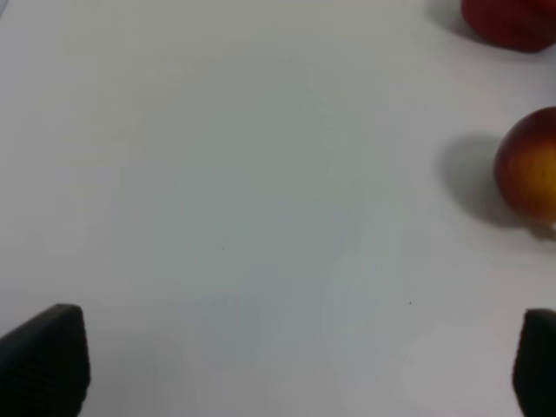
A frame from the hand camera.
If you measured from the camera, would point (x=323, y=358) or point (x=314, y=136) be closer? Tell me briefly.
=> Point (x=323, y=358) is nearer the lens.
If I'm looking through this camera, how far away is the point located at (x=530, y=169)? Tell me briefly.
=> Approximately 0.354 m.
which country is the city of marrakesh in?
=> morocco
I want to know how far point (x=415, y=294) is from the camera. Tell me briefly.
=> Its depth is about 0.361 m.
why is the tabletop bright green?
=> it isn't, it's a pale whitish grey
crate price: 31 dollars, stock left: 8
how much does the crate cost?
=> 31 dollars
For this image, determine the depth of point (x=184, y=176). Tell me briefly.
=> That's 0.411 m.
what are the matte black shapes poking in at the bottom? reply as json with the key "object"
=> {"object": "gripper fingers"}
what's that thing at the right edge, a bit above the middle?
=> it's a round, shiny reddish-brown object that looks like a fruit, partly cut off by the frame.
